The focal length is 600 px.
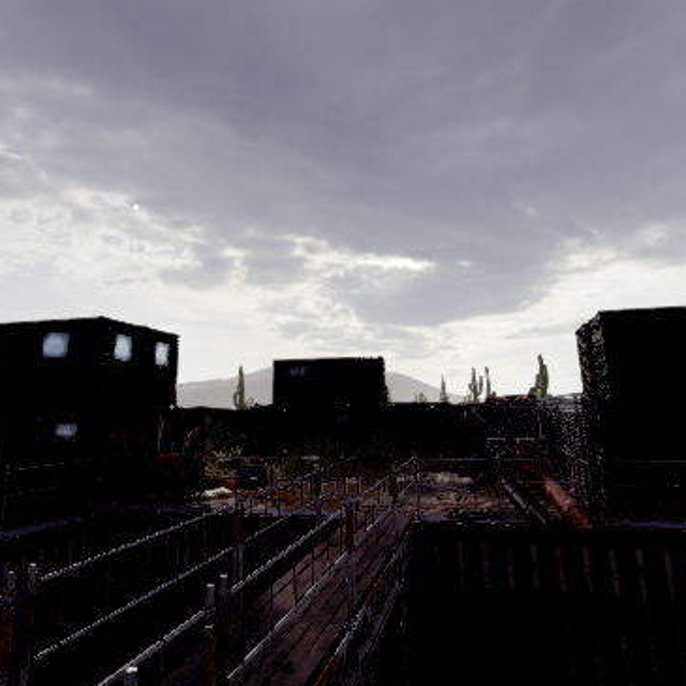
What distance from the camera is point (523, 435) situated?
113ft

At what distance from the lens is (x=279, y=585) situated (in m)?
9.23

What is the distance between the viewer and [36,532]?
13300 mm

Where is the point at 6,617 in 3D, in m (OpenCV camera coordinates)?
(-2.25, 1.80, 4.20)

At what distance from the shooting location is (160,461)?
17760 millimetres

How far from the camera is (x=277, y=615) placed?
7961mm

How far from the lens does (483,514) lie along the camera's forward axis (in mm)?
15114

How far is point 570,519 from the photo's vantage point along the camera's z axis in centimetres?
1439

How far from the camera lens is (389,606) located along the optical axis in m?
10.7

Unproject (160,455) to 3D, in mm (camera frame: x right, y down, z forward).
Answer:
(-5372, 3201, 17958)

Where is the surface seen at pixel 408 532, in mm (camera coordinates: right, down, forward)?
(1298, 3823, 13367)

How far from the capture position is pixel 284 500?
16.9 meters
